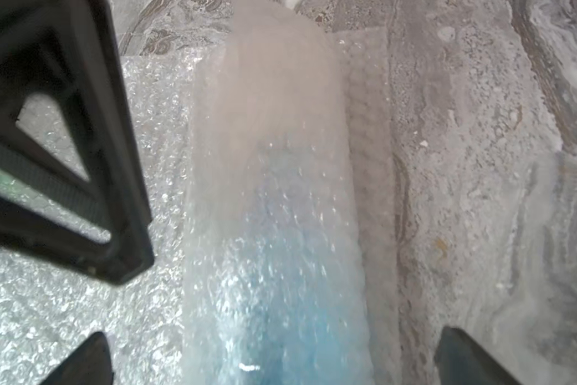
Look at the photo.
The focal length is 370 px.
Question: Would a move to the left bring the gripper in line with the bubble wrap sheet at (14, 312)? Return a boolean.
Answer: True

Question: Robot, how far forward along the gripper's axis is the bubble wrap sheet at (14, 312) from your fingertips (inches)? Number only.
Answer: 4.1

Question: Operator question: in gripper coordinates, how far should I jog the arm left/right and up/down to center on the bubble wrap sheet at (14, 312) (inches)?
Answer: 6.8 to the left, 4.4 down

